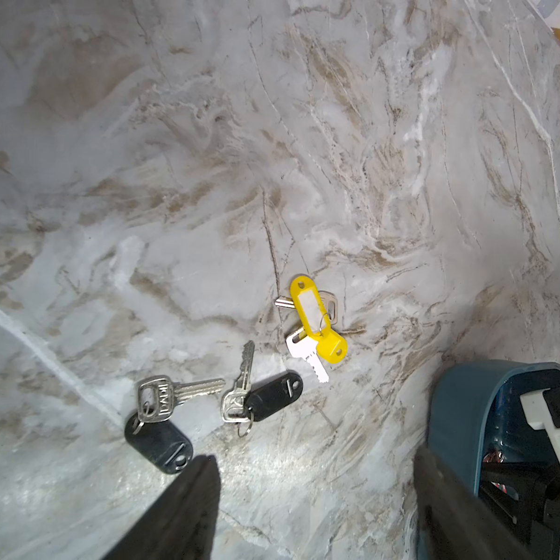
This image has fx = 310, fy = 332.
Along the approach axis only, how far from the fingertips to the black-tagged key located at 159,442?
2.9 inches
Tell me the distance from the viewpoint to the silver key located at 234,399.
8.8 inches
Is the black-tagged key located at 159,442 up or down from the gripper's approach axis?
down
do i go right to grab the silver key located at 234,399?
no
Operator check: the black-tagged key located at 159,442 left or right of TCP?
left
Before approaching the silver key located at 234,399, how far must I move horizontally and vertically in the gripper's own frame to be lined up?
2.3 inches to the left and 3.0 inches down
